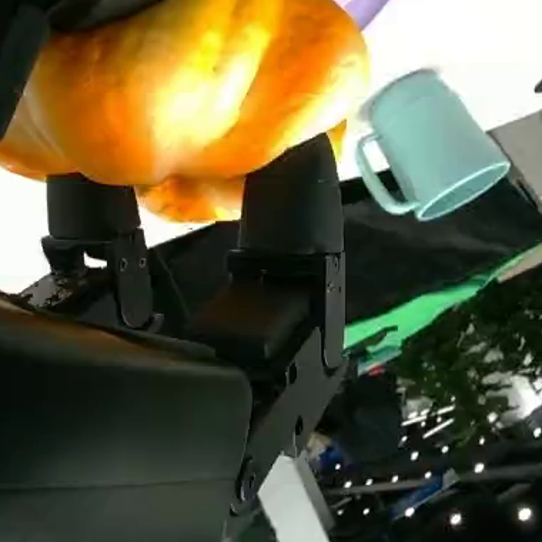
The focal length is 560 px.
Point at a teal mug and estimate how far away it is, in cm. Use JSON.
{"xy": [447, 161], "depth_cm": 40.2}
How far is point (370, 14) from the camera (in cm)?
28.1
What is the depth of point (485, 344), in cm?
364.5
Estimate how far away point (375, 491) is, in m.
5.254
